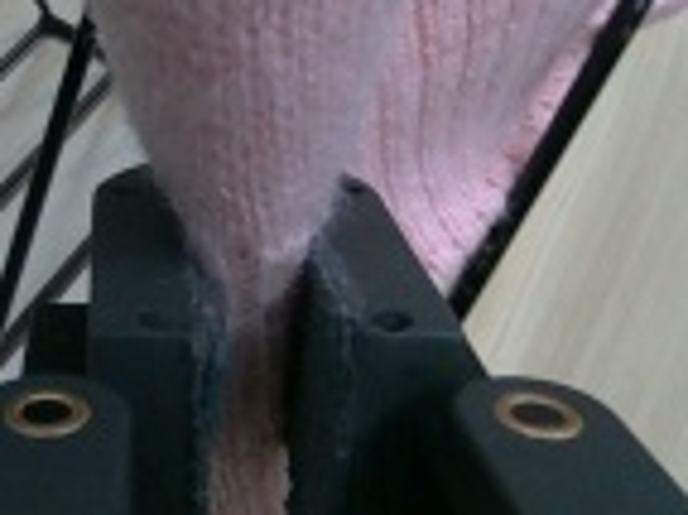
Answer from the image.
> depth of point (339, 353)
8.2cm
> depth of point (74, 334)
8.8cm
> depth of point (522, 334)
31.5cm
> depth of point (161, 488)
8.2cm
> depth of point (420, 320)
8.3cm
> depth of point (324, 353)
8.6cm
